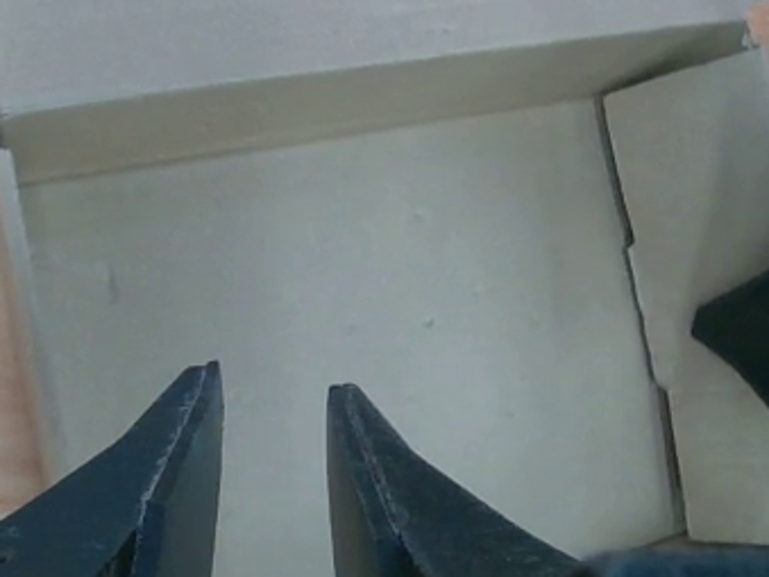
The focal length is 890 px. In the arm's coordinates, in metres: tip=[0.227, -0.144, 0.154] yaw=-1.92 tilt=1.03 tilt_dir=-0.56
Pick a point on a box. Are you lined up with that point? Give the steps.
Box: at (348, 30)
Where the gripper would land, going straight down: (122, 388)
Offset right in the picture: about 0.053 m
Offset up in the picture: about 0.108 m
Picture right, in the arm's axes = (cos(yaw), sin(yaw)) = (cos(-1.92), sin(-1.92)) = (-0.342, -0.940)
Picture up, in the arm's axes = (-sin(yaw), cos(yaw)) = (0.940, -0.342)
Move = offset right * picture right + offset up * picture up = 0.053 * (-0.342, -0.940) + 0.108 * (0.940, -0.342) = (0.083, -0.087) m
Goal = tip + move = (0.227, -0.144) + (0.083, -0.087) = (0.310, -0.231) m
Length of the move = sqrt(0.083^2 + (-0.087)^2) = 0.120 m
Lined up (within 0.02 m)? 0.120 >= 0.02, so no
